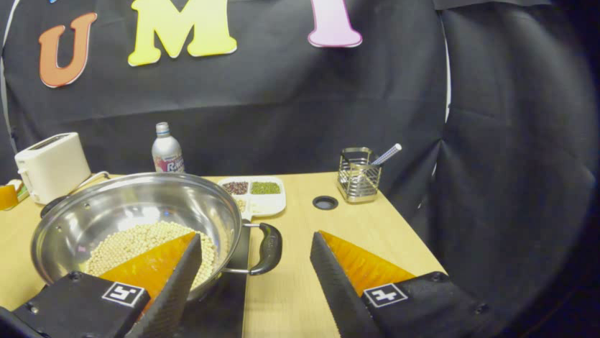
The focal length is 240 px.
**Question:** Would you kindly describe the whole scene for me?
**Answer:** A two-fingered gripper with orange inner surfaces reaches over a light wooden table holding a large metal pan of pale beans, a white divided tray, a bottle, a cream-coloured appliance and a metal basket with a utensil in it. Black fabric hangs behind the table, with large colourful letters attached to it.

**Question:** Which one's nearer, the spot at x=290, y=301 or the bean dish near x=256, y=189?
**Answer:** It looks like the spot at x=290, y=301 is nearer.

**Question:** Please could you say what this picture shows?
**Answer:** It shows a robotic gripper above a table with a large pan of pale beans and various kitchen items, in front of a black curtain.

**Question:** What is the distance between the camera and the spot at x=314, y=316 (cm)?
**Answer:** The depth is 22.4 cm.

**Question:** For this image, is the spot at x=414, y=40 less than 100 cm away from the camera? Answer yes or no.
**Answer:** yes

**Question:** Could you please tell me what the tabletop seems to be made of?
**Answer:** Light-coloured wood or wood laminate

**Question:** Of the spot at x=142, y=96 and the pot near x=131, y=211, which one is farther from the camera?
**Answer:** That would be the spot at x=142, y=96.

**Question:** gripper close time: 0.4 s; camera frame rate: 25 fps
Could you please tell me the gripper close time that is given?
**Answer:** The gripper close time is 0.4 s.

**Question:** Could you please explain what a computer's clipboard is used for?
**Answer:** It temporarily holds copied or cut content so that it can be pasted elsewhere.

